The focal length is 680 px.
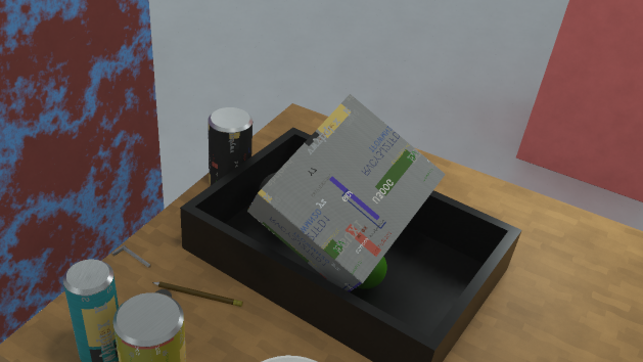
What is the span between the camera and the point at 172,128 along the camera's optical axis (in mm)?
2571

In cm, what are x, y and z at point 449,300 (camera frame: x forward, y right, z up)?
(91.0, 17.0, -15.9)

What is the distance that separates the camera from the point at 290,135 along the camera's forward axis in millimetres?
1059

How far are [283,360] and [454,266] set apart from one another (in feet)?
1.027

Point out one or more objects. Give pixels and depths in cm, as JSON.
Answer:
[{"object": "box", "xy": [347, 194], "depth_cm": 83.7}, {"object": "can", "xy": [151, 347], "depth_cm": 67.8}]

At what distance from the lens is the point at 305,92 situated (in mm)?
2869

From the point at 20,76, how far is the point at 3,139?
0.369 feet

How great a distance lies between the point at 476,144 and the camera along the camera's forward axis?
266.6 cm

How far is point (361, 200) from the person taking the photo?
840 millimetres

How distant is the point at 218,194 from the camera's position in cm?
94.2

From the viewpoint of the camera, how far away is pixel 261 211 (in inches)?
32.54

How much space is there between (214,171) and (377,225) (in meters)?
0.309

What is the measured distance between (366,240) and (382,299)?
11.9 centimetres

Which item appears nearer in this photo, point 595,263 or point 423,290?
point 423,290

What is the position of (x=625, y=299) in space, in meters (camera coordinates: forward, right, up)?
(0.949, 0.414, -0.162)

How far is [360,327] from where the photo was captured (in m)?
0.803
